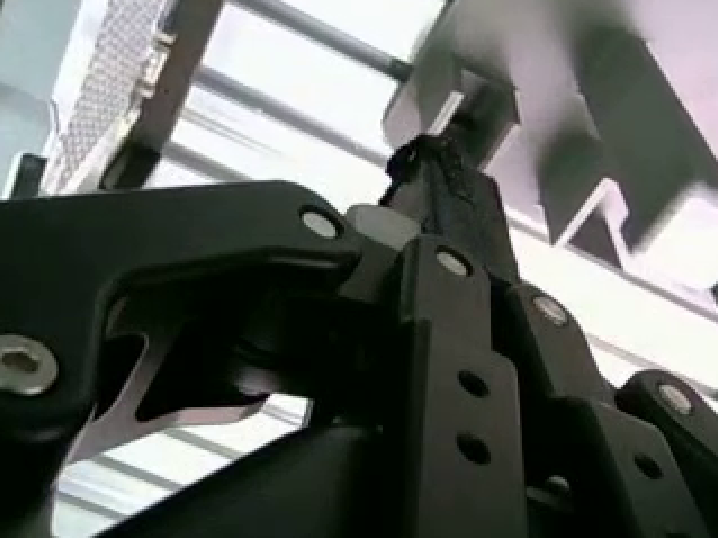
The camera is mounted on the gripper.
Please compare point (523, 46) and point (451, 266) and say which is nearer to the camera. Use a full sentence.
Of the two, point (523, 46) and point (451, 266), the one nearest the camera is point (451, 266).
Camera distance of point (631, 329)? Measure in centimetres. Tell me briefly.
The distance between the lens and point (631, 329) is 43.8 centimetres.
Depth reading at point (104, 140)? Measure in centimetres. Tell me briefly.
The distance between the lens and point (104, 140) is 31.3 centimetres.
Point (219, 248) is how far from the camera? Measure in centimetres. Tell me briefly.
The range from the camera to point (219, 248) is 10.3 centimetres.
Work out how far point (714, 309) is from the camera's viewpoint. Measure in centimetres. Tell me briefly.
The photo places point (714, 309) at a depth of 43.0 centimetres.
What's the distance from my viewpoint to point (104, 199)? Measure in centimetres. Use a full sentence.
In this image, the depth of point (104, 199) is roughly 10.2 centimetres.
